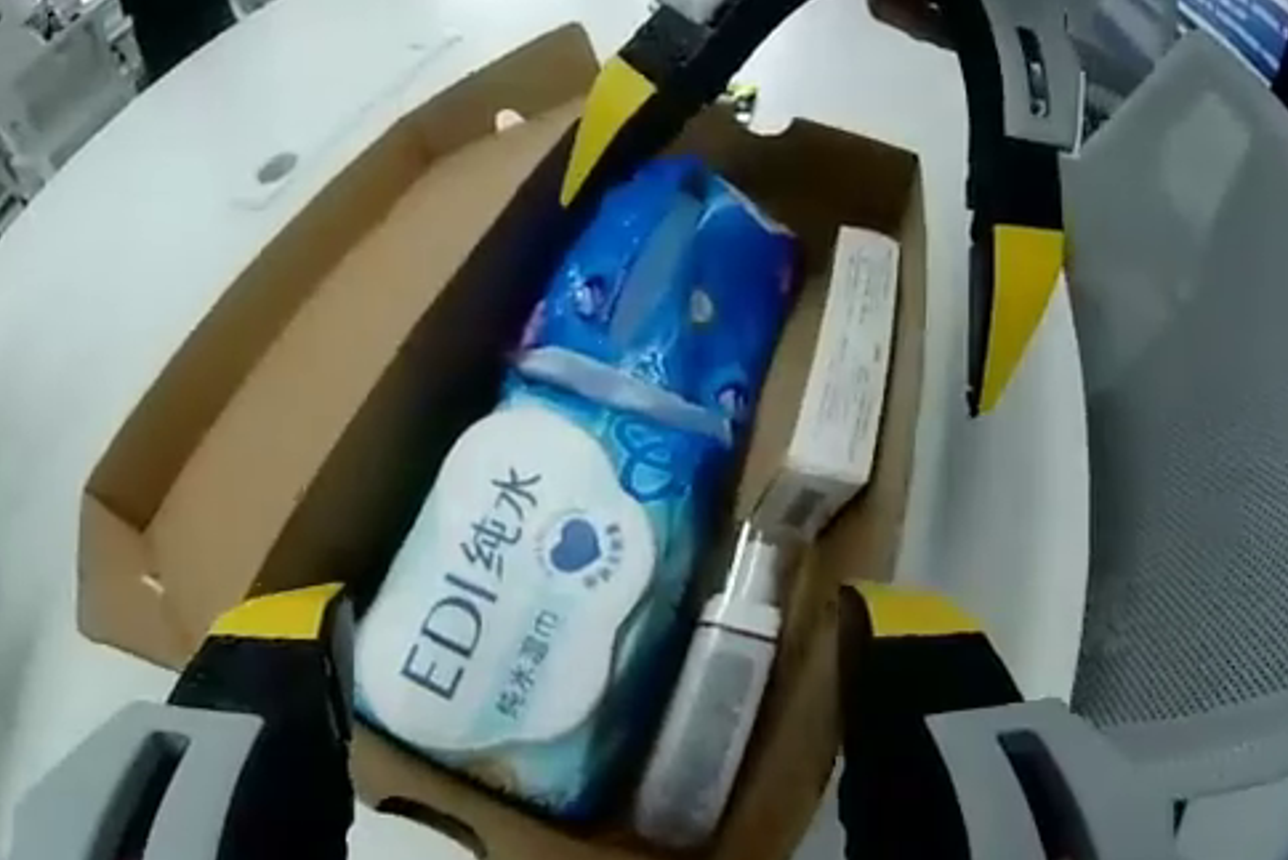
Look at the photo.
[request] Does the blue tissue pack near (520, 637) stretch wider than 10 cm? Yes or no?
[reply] No.
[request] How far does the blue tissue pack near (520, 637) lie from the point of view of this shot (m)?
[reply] 0.142 m.
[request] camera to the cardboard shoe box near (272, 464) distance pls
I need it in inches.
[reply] 6.8 in.
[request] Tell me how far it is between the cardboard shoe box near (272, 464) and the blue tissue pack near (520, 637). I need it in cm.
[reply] 10.5 cm.
